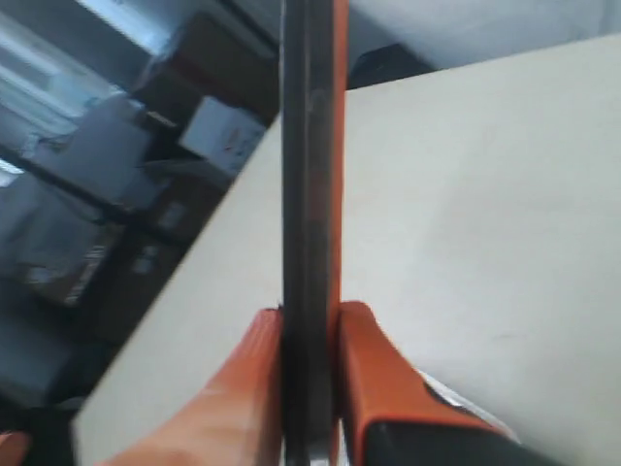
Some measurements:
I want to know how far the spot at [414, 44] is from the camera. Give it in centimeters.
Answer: 72.6 centimeters.
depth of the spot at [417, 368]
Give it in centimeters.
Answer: 39.3 centimeters.
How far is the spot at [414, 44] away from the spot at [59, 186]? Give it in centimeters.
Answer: 138.5 centimeters.
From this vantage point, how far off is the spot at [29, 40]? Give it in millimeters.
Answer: 2340 millimeters.
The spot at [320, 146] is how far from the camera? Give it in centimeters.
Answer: 9.0 centimeters.
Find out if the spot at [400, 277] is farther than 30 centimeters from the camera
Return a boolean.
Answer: True
